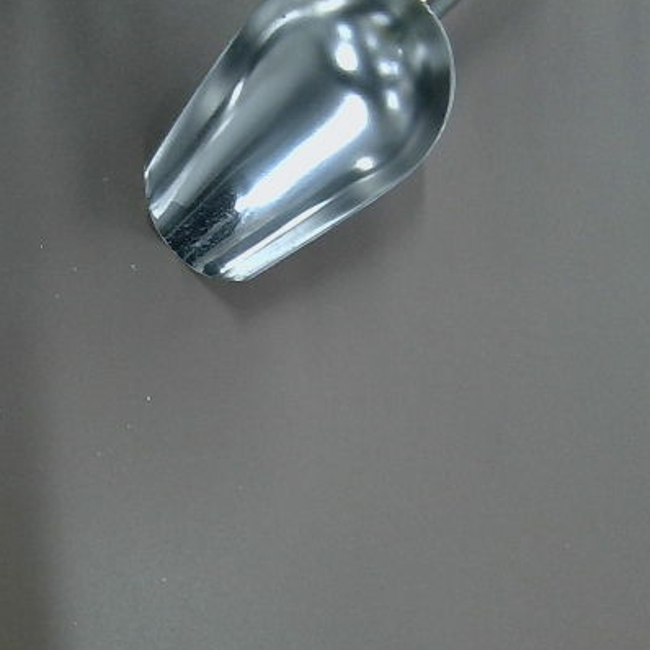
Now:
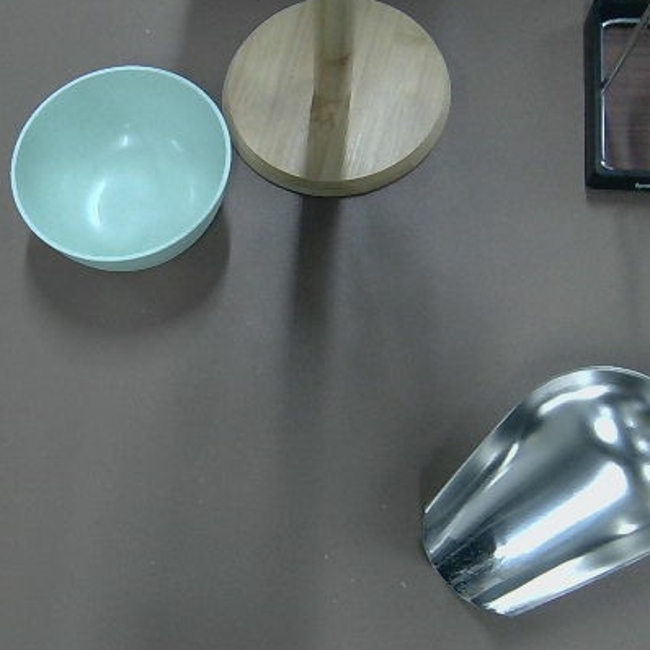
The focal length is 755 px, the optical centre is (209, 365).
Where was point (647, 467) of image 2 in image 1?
[390, 94]
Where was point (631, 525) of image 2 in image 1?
[373, 161]
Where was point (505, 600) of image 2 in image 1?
[243, 262]
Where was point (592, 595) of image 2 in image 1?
[334, 246]
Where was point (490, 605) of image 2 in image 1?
[228, 272]
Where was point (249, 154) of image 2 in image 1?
out of view
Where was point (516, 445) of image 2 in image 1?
[243, 80]
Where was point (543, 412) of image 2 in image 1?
[270, 35]
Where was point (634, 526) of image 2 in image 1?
[376, 162]
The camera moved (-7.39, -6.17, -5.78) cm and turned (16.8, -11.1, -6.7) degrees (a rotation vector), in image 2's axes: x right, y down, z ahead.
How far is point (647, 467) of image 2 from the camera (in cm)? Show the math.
Same point in image 1: (390, 94)
Lens distortion: small
Without the rotation = (390, 94) rotated by (-16.8, 11.1, 6.7) degrees = (558, 348)
Shift in y = 348 − 467 = -119 px
Pixels from centre = 348 − 365 = -17 px
Depth = (focal length × move down − pixels from centre × move ahead) ÷ shift = (755 × (-6.17) − (-17) × (-5.78)) ÷ (-119) = (-4658.35 − 98.26) ÷ (-119) = -4756.61 ÷ (-119) = 40.0 cm
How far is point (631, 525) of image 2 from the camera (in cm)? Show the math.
Same point in image 1: (373, 161)
Lens distortion: small
Without the rotation = (373, 161) rotated by (-16.8, 11.1, 6.7) degrees = (538, 411)
Shift in y = 411 − 525 = -114 px
Pixels from centre = 411 − 365 = 46 px
Depth = (focal length × move down − pixels from centre × move ahead) ÷ shift = (755 × (-6.17) − 46 × (-5.78)) ÷ (-114) = (-4658.35 − (-265.88)) ÷ (-114) = -4392.47 ÷ (-114) = 38.5 cm
